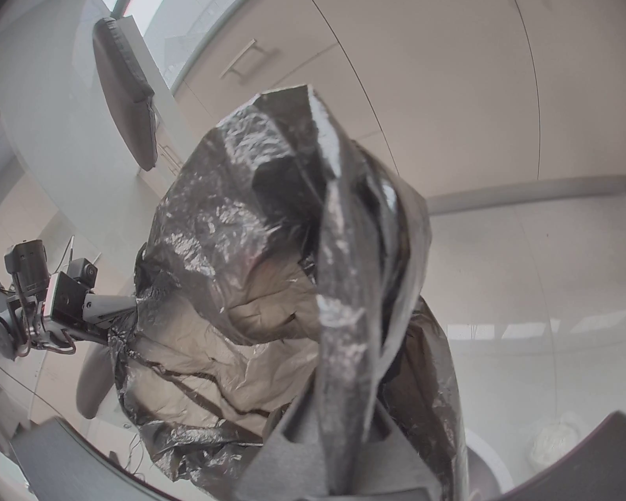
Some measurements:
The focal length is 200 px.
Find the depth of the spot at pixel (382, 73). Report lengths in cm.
Maybe 33.7 cm.
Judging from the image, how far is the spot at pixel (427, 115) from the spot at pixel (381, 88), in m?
Somewhere around 0.118 m.
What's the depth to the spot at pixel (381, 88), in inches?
Maybe 14.3 in.
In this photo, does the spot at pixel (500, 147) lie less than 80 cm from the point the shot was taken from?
yes
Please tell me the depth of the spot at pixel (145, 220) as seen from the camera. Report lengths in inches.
About 39.1 in.
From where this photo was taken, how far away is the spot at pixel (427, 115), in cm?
I'd say 36.6 cm.
